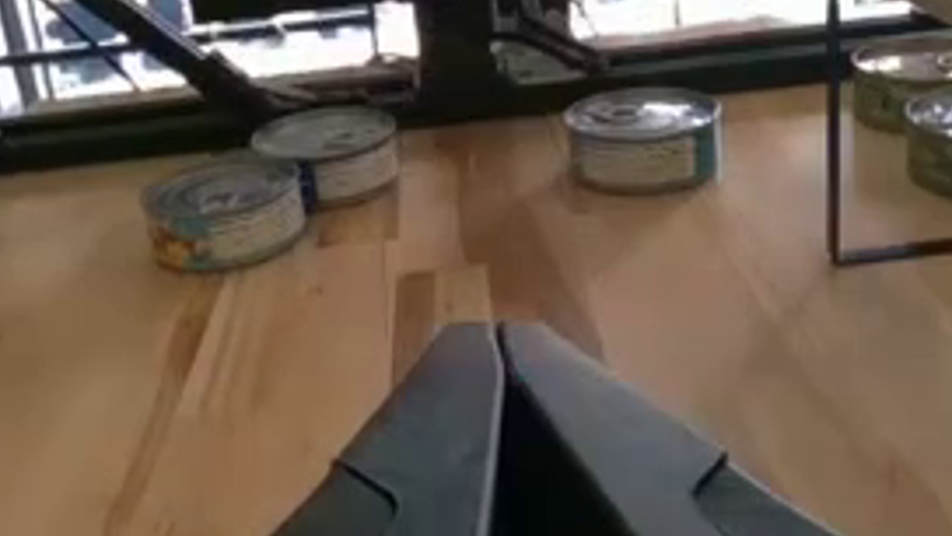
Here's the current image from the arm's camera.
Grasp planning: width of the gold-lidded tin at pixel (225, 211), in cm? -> 8.1 cm
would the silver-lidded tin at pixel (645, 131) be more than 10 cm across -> no
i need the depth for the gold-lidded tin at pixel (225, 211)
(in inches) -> 22.8 in
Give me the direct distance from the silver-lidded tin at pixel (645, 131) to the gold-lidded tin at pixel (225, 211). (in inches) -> 8.8 in
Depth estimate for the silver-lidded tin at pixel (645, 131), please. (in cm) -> 60.6 cm
